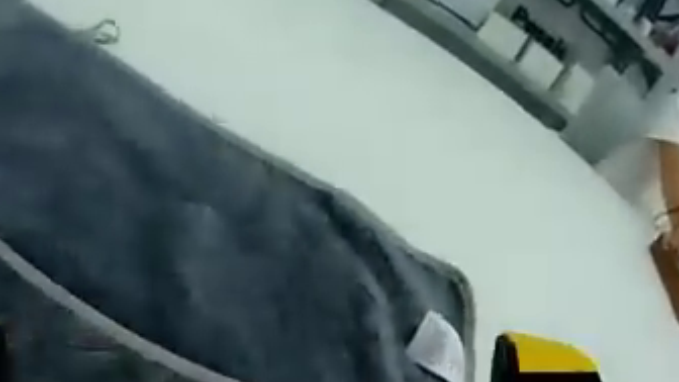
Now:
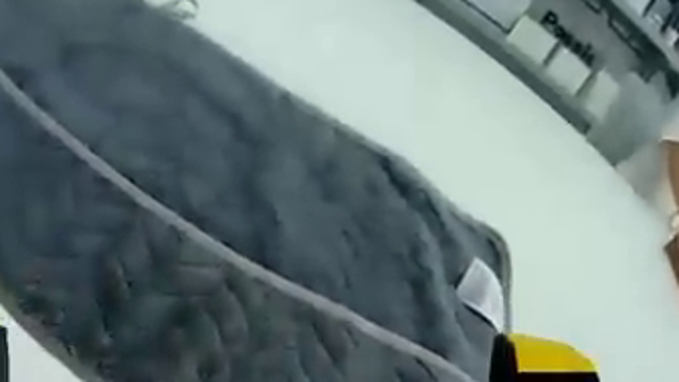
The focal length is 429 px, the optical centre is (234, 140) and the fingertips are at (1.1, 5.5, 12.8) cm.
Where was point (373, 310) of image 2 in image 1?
out of view
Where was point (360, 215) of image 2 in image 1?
[290, 268]
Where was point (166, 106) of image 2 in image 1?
[68, 153]
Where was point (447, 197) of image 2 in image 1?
[399, 233]
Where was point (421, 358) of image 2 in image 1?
out of view
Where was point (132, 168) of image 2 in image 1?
[19, 233]
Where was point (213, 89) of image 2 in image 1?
[124, 129]
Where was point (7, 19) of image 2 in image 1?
out of view
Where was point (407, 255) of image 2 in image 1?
[347, 313]
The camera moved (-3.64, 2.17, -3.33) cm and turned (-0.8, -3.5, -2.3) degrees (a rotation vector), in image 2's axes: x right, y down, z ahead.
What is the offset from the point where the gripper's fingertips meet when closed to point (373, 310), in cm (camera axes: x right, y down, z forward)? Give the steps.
Match in image 1: out of view, so can't triangulate
Estimated depth ≈ 19.9 cm
Right of the camera ≈ 7.1 cm
Down from the camera ≈ 8.7 cm
Offset = (right, down, depth) - fingertips = (7.1, 8.7, 19.9) - (1.1, 5.5, 12.8) = (6.0, 3.2, 7.1) cm
Would the fingertips close on that exact spot? no
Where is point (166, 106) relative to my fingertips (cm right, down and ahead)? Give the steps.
Match in image 1: (68, 153)
Lens distortion: too large to triangulate
Estimated depth ≈ 26.5 cm
Right of the camera = (x - centre x) * depth / focal length = (166 - 234) * 26.5 / 429 = -4.2 cm
Down from the camera = (y - centre y) * depth / focal length = (106 - 140) * 26.5 / 429 = -2.1 cm
Offset = (right, down, depth) - fingertips = (-4.2, -2.1, 26.5) - (1.1, 5.5, 12.8) = (-5.3, -7.6, 13.7) cm
Would the fingertips close on that exact spot? no
